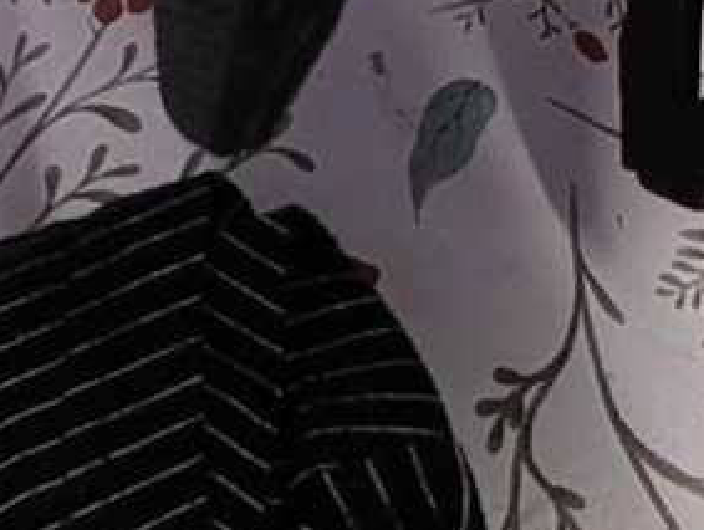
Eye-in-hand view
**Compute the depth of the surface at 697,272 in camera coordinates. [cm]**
Roughly 14.0 centimeters.

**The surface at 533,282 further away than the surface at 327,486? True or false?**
true

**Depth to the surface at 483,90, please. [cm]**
The surface at 483,90 sits about 15.4 centimeters away.

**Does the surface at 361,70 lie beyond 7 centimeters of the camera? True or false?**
true

